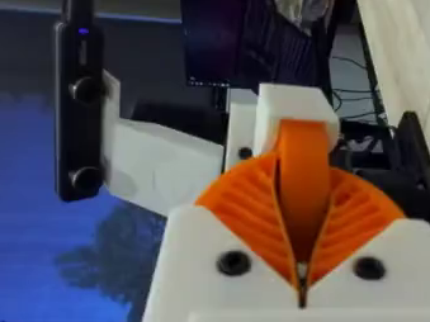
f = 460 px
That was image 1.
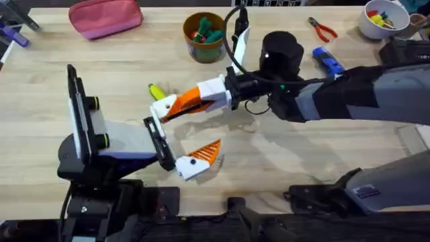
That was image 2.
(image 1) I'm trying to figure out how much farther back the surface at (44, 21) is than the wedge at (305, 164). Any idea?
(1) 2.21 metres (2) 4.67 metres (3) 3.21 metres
(3) 3.21 metres
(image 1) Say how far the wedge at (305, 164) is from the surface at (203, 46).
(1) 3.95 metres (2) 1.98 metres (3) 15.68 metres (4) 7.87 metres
(2) 1.98 metres
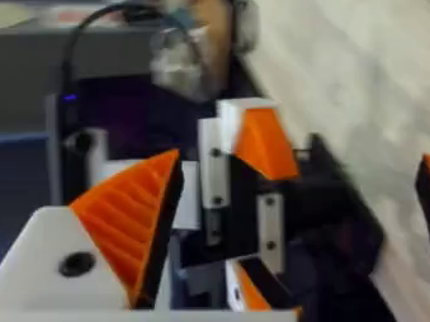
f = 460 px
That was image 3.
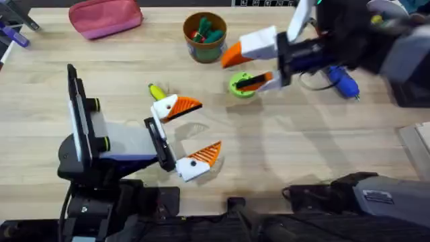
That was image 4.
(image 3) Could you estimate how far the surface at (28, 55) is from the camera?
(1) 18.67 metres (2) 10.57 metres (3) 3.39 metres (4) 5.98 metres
(3) 3.39 metres
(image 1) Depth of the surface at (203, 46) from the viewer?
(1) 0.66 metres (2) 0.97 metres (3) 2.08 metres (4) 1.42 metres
(3) 2.08 metres
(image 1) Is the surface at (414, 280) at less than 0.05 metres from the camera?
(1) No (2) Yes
(1) No
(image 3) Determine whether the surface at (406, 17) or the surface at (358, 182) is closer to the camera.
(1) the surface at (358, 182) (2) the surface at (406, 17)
(2) the surface at (406, 17)
